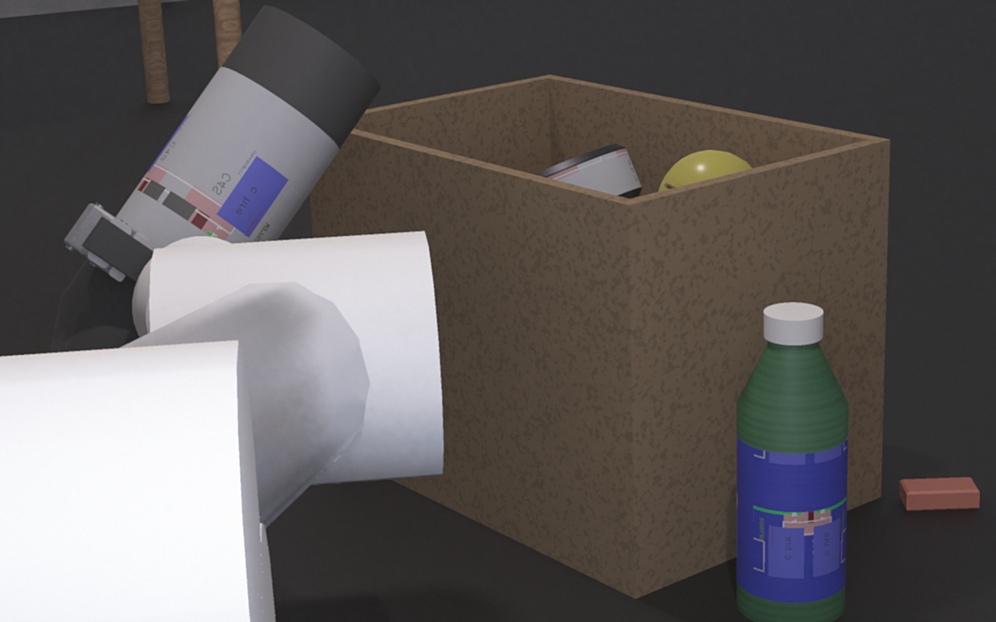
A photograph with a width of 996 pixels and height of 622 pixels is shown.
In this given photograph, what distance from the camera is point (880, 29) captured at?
2707 millimetres

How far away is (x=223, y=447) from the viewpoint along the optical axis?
1.645 ft

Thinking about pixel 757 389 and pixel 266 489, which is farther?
pixel 757 389

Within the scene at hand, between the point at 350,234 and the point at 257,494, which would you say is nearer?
the point at 257,494

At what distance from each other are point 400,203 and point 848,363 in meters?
0.278

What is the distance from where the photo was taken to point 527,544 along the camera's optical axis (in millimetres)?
1093

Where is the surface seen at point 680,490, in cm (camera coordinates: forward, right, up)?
(102.8, 9.9, -9.7)

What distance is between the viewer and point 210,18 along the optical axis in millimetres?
3043

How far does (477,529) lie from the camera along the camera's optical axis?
1119 mm

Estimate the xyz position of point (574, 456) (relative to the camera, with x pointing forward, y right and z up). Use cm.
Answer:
(103.9, 4.2, -8.0)

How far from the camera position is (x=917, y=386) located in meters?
1.318

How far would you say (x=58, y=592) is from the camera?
49.2 centimetres

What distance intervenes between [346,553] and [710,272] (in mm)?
271

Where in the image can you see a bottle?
[791,476]

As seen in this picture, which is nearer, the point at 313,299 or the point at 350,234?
the point at 313,299

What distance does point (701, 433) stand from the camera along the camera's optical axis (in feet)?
3.374

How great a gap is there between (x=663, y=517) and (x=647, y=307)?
0.400ft

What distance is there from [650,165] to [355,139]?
0.203 metres
